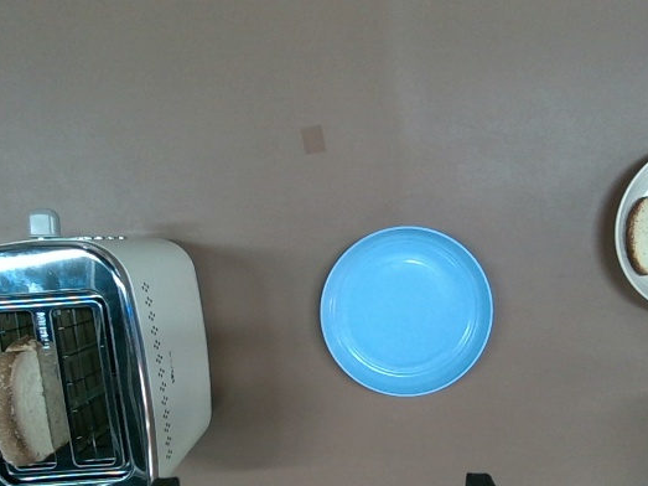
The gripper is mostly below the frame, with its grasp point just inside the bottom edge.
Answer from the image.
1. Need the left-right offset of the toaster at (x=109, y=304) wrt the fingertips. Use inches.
From here, 7.7 in left.
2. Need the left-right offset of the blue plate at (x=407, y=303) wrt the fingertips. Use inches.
From here, 2.7 in right.
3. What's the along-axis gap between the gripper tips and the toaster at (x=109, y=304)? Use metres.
0.236 m in the pointing direction.
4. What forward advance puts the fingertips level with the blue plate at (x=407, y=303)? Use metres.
Around 0.409 m to go.
